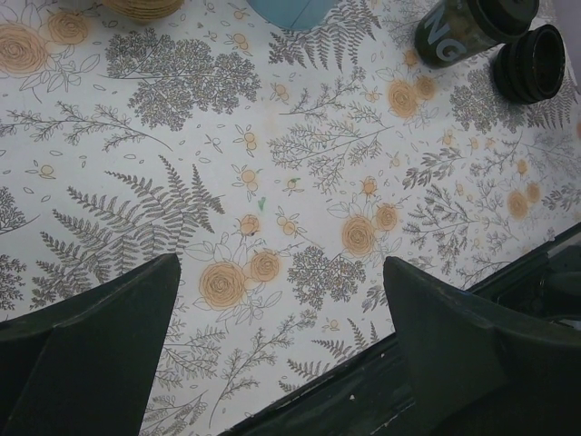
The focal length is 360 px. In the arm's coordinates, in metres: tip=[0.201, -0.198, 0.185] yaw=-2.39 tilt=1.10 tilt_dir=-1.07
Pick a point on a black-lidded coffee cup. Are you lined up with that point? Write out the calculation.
Black-lidded coffee cup: at (458, 29)
Spot straight below the gripper: (197, 272)
Offset right in the picture ≈ 0.238 m
Offset up in the picture ≈ 0.247 m
Picture right, in the arm's axes = (cos(yaw), sin(yaw)) = (cos(-2.39), sin(-2.39)) = (-0.731, -0.683)
Picture up, in the arm's axes = (-sin(yaw), cos(yaw)) = (0.683, -0.731)
Move = offset right × picture right + offset up × picture up = 0.238 × (-0.731, -0.683) + 0.247 × (0.683, -0.731) = (-0.005, -0.343) m
New position = tip + move = (0.201, -0.198) + (-0.005, -0.343) = (0.196, -0.541) m
Length of the move = √((-0.005)² + (-0.343)²) = 0.343 m
Lined up (within 0.02 m)? 0.343 ≥ 0.02, so no
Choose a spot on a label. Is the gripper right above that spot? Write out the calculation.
Label: at (450, 49)
Spot straight below the gripper: (197, 272)
Offset right in the picture ≈ 0.252 m
Offset up in the picture ≈ 0.243 m
Picture right, in the arm's axes = (cos(yaw), sin(yaw)) = (cos(-2.39), sin(-2.39)) = (-0.731, -0.683)
Picture up, in the arm's axes = (-sin(yaw), cos(yaw)) = (0.683, -0.731)
Move = offset right × picture right + offset up × picture up = 0.252 × (-0.731, -0.683) + 0.243 × (0.683, -0.731) = (-0.018, -0.350) m
New position = tip + move = (0.201, -0.198) + (-0.018, -0.350) = (0.183, -0.548) m
Length of the move = √((-0.018)² + (-0.350)²) = 0.350 m
Lined up (within 0.02 m)? 0.350 ≥ 0.02, so no
